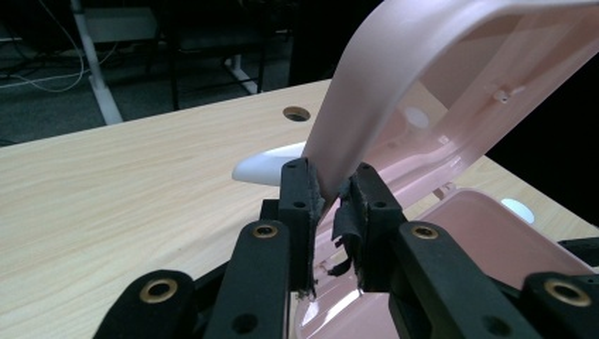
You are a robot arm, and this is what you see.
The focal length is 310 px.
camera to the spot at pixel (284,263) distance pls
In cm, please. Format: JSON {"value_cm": 6.0}
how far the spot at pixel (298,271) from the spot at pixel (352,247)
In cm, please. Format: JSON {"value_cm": 1.7}
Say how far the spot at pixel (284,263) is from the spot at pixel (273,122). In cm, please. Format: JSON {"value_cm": 47.6}
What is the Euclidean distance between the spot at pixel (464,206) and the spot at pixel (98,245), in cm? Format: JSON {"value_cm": 36.0}
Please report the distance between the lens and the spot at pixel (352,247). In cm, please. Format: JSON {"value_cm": 8.5}
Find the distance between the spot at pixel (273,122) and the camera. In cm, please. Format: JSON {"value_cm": 52.4}
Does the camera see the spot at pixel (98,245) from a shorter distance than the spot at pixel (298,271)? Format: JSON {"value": false}
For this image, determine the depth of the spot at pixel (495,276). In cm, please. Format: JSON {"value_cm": 28.3}
